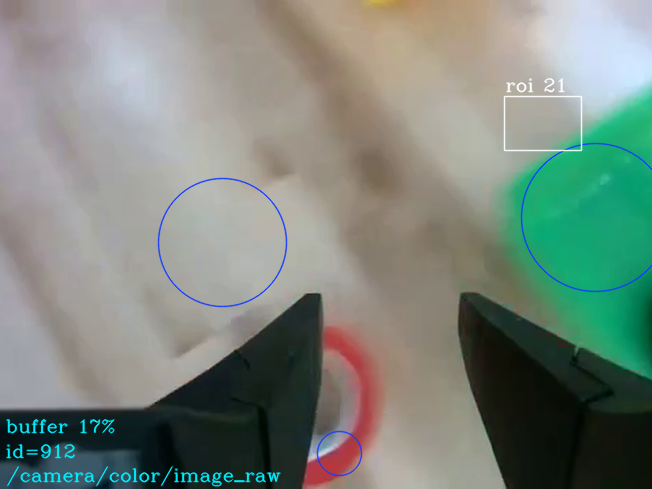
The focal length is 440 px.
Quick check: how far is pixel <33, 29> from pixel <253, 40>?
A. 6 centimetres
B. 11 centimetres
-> B
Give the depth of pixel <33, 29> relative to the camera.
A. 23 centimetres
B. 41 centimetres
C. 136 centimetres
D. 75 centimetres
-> A
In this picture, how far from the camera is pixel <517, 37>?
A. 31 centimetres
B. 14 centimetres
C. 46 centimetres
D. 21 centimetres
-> D
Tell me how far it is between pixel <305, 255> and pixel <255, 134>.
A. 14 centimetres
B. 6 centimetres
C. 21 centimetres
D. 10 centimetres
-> B
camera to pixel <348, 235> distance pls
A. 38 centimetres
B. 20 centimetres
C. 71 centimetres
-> B
